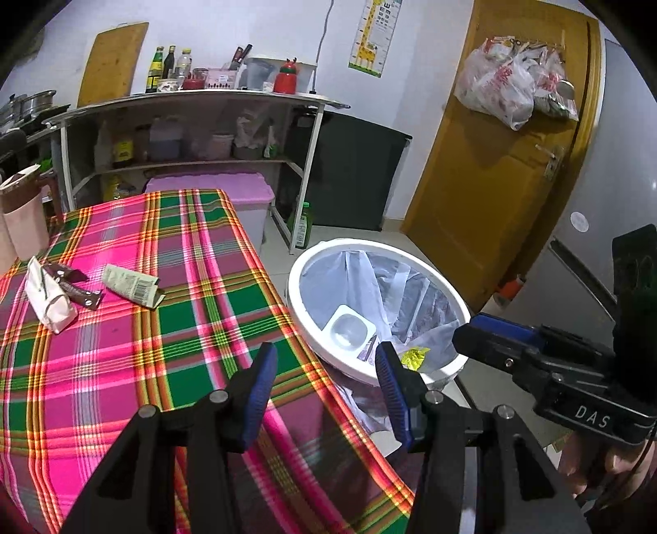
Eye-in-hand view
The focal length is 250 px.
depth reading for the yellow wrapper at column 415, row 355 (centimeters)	33.3
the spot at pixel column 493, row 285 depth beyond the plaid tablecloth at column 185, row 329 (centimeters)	88.3
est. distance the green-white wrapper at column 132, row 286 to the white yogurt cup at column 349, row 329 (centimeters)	28.4
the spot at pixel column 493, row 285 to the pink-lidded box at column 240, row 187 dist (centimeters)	127.7
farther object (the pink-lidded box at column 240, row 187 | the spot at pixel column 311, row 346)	pink-lidded box at column 240, row 187
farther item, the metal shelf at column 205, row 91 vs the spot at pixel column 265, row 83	spot at pixel column 265, row 83
